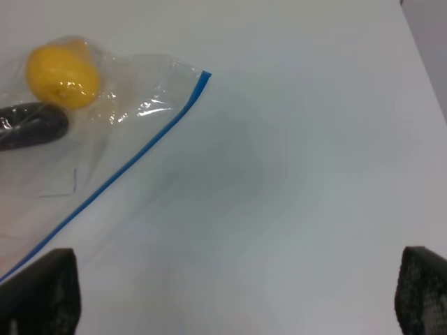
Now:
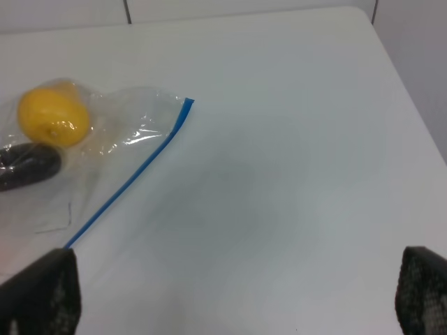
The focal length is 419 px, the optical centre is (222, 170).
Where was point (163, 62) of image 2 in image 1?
[181, 28]
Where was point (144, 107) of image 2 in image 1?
[157, 76]
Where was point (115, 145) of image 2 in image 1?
[126, 115]
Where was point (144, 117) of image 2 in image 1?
[158, 87]
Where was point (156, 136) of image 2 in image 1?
[169, 109]
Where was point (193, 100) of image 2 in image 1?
[210, 74]
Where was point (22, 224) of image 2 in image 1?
[25, 187]
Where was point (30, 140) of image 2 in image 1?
[37, 99]
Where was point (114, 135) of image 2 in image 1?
[125, 102]
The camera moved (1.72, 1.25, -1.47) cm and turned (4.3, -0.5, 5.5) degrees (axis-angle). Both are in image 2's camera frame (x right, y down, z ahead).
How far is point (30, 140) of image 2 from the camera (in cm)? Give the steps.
In image 1: (37, 99)
Lens distortion: small
With the camera's turn undone = (37, 99) rotated by (-4.3, 0.5, -5.5) degrees = (38, 149)
Parallax in y = 149 − 140 = 9 px, too small to triangulate
Estimated depth ≈ 52.6 cm
